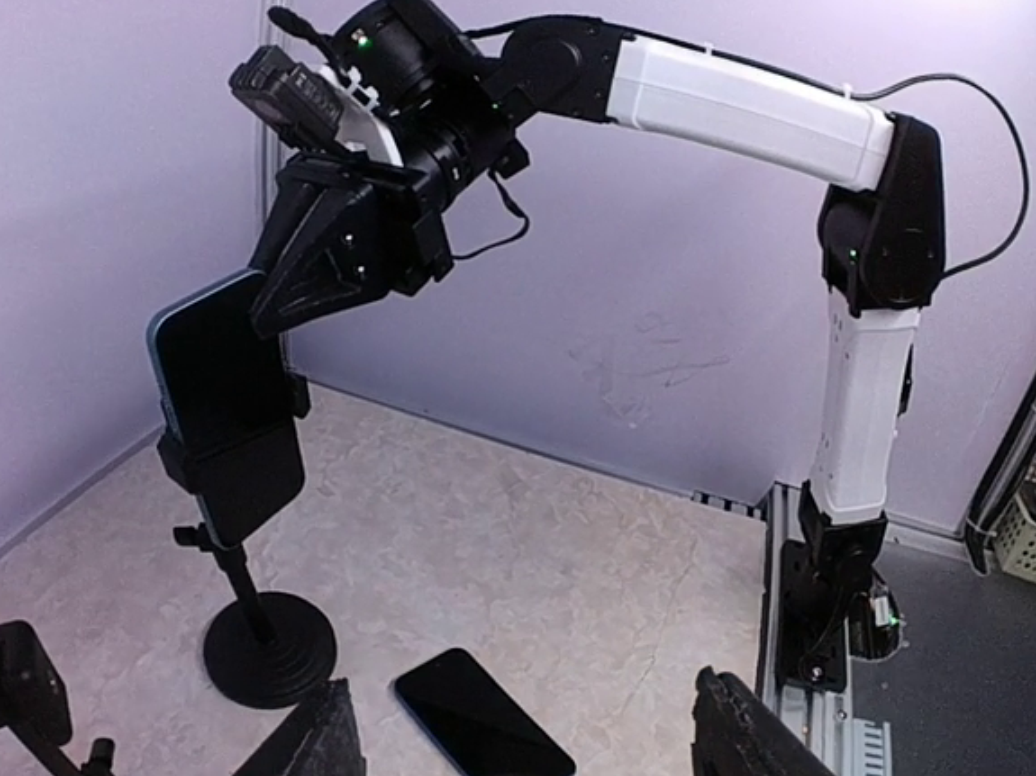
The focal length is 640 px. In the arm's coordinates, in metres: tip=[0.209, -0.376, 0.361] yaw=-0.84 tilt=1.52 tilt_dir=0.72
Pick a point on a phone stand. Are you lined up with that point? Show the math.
Phone stand: at (263, 640)
Where the gripper would land if lowered straight down: below the image
Gap right in the image ≈ -0.168 m
Gap up in the image ≈ 0.244 m
Image right, in the arm's axes = (cos(yaw), sin(yaw)) = (cos(-0.84), sin(-0.84)) = (0.667, -0.745)
Image up, in the arm's axes = (-sin(yaw), cos(yaw)) = (0.745, 0.667)
Move = gap right × image right + gap up × image up = -0.168 × (0.667, -0.745) + 0.244 × (0.745, 0.667) = (0.070, 0.288) m
New position = tip + move = (0.209, -0.376) + (0.070, 0.288) = (0.279, -0.088) m
Length of the move = √(0.070² + 0.288²) = 0.296 m
Lined up (within 0.02 m)? 0.296 ≥ 0.02, so no
